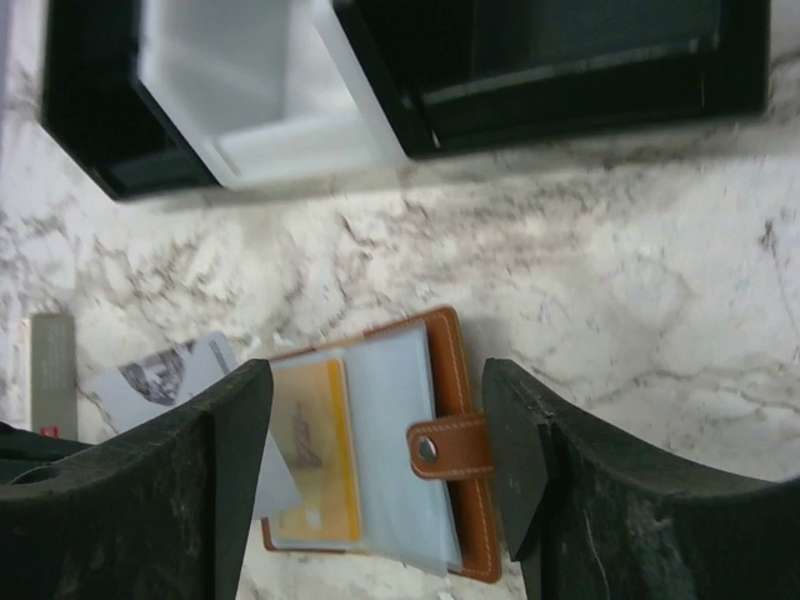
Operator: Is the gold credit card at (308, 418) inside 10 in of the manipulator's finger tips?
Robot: Yes
